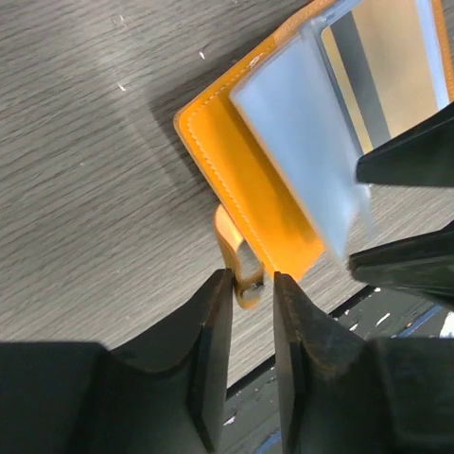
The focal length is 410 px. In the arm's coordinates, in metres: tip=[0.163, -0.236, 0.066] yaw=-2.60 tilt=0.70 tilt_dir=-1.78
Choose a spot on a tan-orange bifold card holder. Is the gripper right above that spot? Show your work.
Tan-orange bifold card holder: at (259, 218)
Going straight down, the gripper lands at: (194, 231)
Offset right in the picture ≈ 0.019 m
Offset up in the picture ≈ 0.012 m
Picture right, in the arm's axes = (cos(yaw), sin(yaw)) = (cos(-2.60), sin(-2.60)) = (-0.857, -0.516)
Picture up, in the arm's axes = (-sin(yaw), cos(yaw)) = (0.516, -0.857)
Move = offset right · picture right + offset up · picture up = 0.019 · (-0.857, -0.516) + 0.012 · (0.516, -0.857) = (-0.010, -0.020) m
Goal = tip + move = (0.163, -0.236) + (-0.010, -0.020) = (0.153, -0.256) m
Distance to move = √((-0.010)² + (-0.020)²) = 0.022 m
Lined up (within 0.02 m)? 0.022 ≥ 0.02, so no
